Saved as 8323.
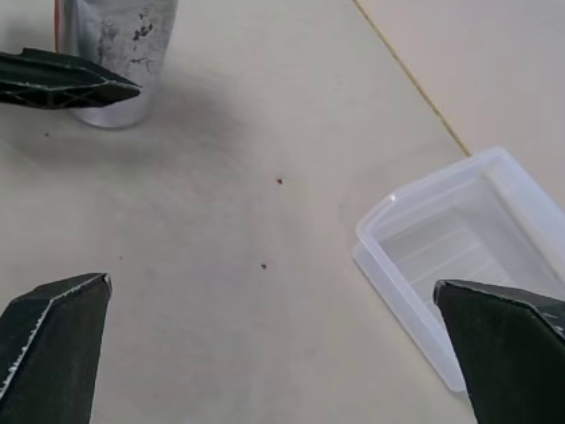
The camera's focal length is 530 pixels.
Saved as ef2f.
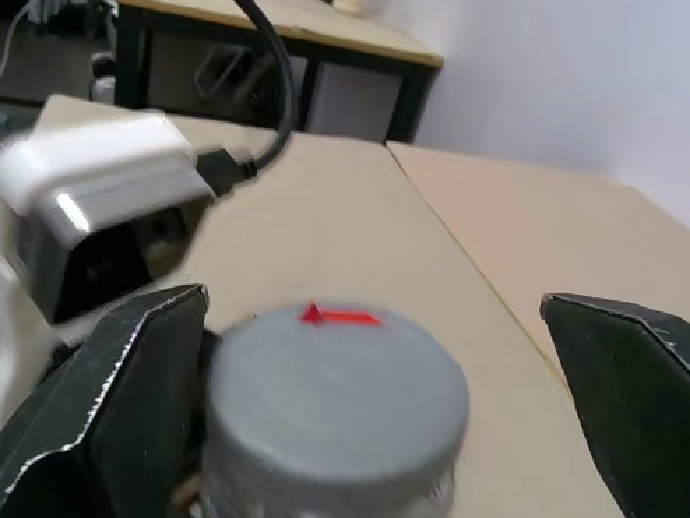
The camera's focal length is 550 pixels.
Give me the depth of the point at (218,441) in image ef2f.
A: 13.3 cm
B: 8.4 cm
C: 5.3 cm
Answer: B: 8.4 cm
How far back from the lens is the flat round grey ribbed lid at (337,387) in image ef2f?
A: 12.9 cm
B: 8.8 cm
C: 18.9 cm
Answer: B: 8.8 cm
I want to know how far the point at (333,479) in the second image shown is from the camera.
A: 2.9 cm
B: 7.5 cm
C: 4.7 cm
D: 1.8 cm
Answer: B: 7.5 cm
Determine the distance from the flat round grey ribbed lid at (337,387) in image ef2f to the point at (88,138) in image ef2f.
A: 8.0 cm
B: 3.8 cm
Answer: A: 8.0 cm
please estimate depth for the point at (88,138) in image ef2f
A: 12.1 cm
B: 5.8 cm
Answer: A: 12.1 cm
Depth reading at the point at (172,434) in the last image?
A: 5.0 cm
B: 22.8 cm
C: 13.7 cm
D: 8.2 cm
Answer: D: 8.2 cm
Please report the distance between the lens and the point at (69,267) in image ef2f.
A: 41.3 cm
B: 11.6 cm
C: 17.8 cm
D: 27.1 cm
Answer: B: 11.6 cm
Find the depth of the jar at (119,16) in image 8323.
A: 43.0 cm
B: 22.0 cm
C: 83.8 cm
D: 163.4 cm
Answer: B: 22.0 cm
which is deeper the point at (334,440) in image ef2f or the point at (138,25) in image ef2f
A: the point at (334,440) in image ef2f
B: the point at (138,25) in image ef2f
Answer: B: the point at (138,25) in image ef2f
